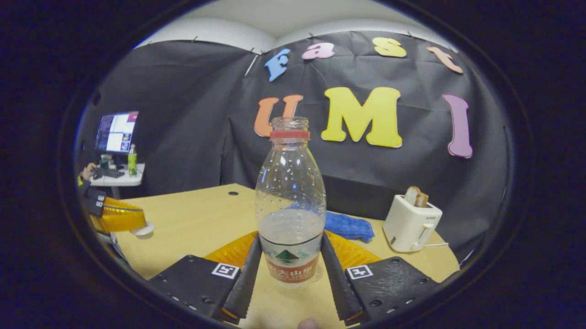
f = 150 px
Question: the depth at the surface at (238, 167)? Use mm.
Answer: Approximately 1008 millimetres.

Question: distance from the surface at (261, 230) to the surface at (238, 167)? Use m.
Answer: Approximately 0.974 metres.

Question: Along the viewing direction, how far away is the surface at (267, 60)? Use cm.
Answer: Approximately 101.9 centimetres.

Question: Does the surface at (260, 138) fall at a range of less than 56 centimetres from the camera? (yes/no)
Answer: No.

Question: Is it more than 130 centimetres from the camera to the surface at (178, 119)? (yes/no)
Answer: No.

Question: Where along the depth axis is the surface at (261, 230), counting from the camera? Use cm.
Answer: Approximately 11.0 centimetres.

